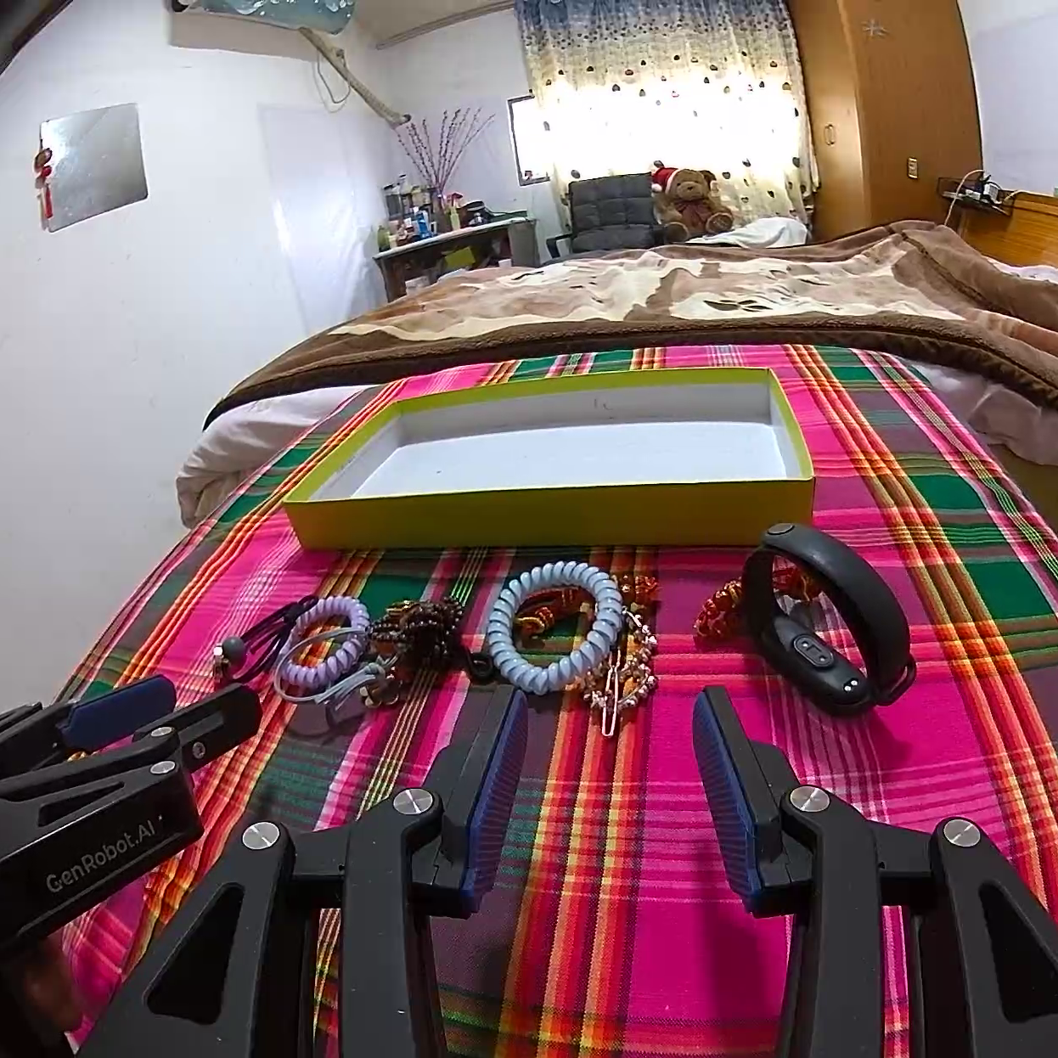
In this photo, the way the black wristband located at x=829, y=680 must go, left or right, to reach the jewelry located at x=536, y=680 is left.
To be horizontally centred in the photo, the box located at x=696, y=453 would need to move left.
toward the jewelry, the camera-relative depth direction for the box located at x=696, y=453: closer
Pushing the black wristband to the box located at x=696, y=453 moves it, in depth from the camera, farther
